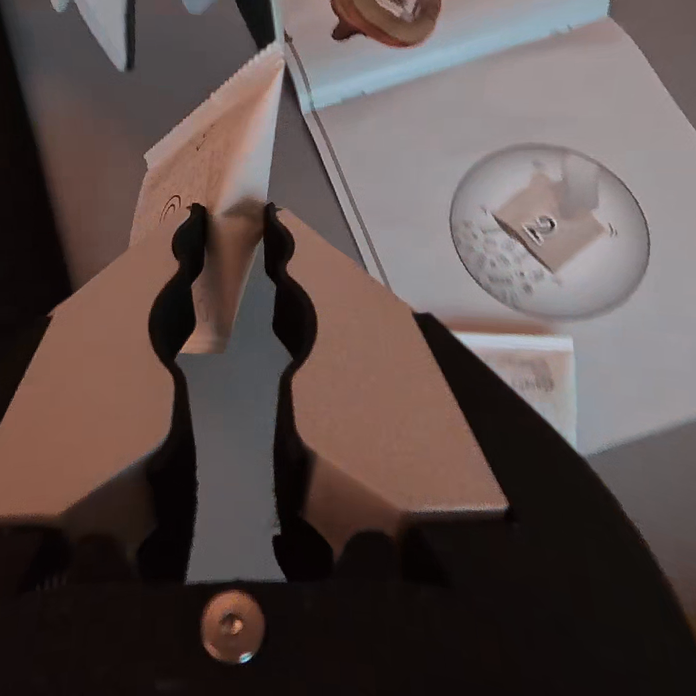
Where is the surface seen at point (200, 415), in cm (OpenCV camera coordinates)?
(-6.7, 2.9, 24.1)

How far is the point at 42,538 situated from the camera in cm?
6.1

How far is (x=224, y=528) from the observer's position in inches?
9.24

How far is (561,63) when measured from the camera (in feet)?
0.950

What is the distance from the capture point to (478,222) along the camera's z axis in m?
0.269

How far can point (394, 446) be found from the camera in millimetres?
78

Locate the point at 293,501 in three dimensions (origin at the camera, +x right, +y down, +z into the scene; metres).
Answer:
(-0.009, 0.021, 0.081)

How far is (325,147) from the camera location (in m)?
0.268

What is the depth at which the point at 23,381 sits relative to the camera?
2.96 inches

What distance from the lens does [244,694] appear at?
0.167 ft

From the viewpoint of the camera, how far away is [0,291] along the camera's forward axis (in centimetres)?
21.9
